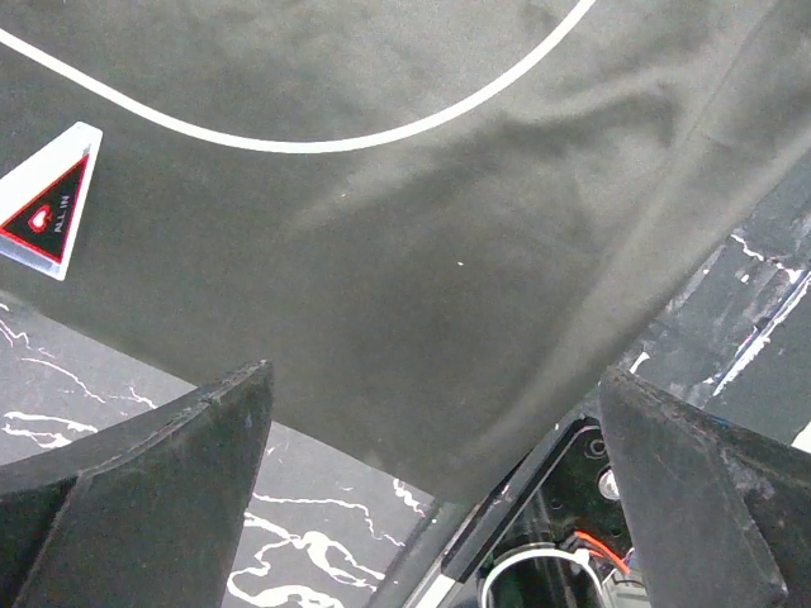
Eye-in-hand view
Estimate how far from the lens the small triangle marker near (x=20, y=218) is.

201 mm

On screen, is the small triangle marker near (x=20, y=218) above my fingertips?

yes

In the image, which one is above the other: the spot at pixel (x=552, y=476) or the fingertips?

the fingertips

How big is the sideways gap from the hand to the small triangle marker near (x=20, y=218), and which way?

left 155 mm

